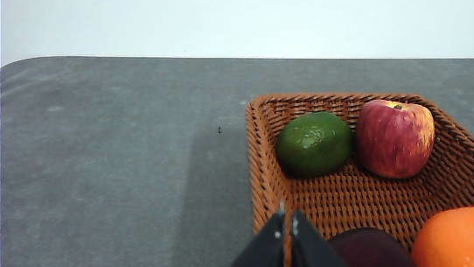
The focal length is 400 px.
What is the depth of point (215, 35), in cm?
70.6
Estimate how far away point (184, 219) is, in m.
0.333
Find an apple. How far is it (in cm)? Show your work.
Position in the image: (395, 132)
Opposite edges: (356, 135), (432, 144)
Size in pixels = sqrt((432 - 356)^2 + (144 - 135)^2) = 77 px
Physical size ≈ 6.7 cm
Depth = focal length * physical size / size in pixels = 400 * 6.7 / 77 = 34.8 cm
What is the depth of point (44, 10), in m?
0.654
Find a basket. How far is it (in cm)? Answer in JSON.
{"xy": [461, 174], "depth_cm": 33.9}
